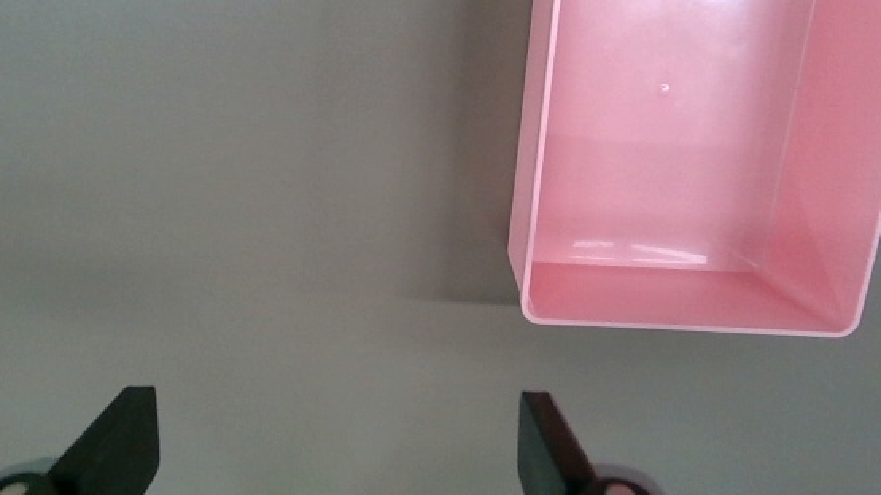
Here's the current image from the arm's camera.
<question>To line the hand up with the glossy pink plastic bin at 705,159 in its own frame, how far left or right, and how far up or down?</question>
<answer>Move the gripper 28.0 cm right and 3.5 cm up.</answer>
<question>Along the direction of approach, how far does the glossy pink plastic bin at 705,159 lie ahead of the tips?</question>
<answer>Close to 34.9 cm.</answer>
